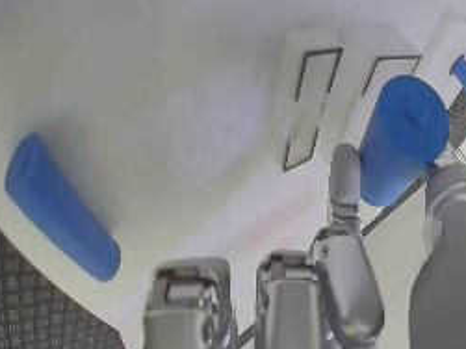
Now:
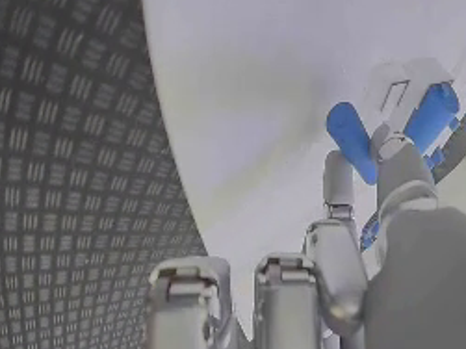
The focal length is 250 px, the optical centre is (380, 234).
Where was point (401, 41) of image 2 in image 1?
out of view
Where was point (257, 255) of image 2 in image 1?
hidden
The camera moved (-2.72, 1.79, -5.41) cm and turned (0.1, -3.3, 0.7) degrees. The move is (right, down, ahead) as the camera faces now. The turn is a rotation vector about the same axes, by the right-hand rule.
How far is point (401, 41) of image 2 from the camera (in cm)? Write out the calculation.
Same point in image 1: out of view, so can't triangulate
Depth by eye ~ 13.0 cm
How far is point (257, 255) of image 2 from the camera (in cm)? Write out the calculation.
Same point in image 1: hidden, so can't triangulate
Depth by eye ~ 18.5 cm
